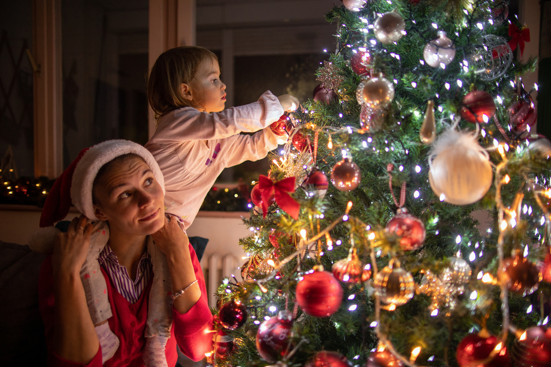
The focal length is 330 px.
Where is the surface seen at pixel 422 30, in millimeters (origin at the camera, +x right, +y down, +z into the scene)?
(334, -348, 758)

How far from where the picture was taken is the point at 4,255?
4.12ft

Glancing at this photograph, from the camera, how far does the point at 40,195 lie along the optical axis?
1899 millimetres

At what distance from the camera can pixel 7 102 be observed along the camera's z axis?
2171mm

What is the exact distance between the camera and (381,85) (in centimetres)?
65

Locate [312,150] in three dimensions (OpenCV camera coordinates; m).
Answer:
(0.10, -0.09, 0.94)

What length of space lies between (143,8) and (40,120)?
3.18ft

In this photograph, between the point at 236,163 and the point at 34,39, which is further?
the point at 34,39

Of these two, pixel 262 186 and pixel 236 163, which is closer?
pixel 262 186

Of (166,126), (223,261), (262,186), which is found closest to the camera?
(262,186)

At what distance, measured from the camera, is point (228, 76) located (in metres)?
2.03

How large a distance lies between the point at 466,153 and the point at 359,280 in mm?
295

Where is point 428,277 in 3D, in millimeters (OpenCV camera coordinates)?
(315, 194, 687)

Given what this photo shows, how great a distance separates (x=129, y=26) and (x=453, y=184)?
219cm

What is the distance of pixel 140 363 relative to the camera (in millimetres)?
938

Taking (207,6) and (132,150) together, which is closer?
(132,150)

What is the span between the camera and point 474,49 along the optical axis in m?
0.76

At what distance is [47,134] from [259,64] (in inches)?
56.7

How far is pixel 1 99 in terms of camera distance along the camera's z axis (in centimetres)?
217

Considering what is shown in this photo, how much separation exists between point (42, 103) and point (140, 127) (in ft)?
2.12

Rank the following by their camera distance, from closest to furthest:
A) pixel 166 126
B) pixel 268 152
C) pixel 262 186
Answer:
pixel 262 186, pixel 166 126, pixel 268 152

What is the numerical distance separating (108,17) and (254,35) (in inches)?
37.5

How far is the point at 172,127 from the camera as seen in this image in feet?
3.17
